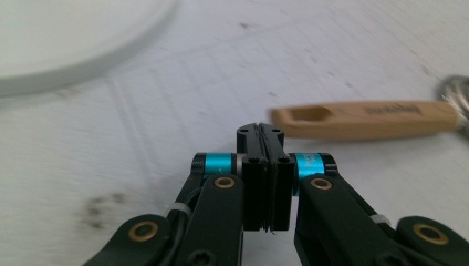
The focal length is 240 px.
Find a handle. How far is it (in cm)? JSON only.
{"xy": [365, 118], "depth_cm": 12.7}
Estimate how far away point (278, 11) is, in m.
0.205
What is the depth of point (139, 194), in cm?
11.6
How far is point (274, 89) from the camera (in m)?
0.160
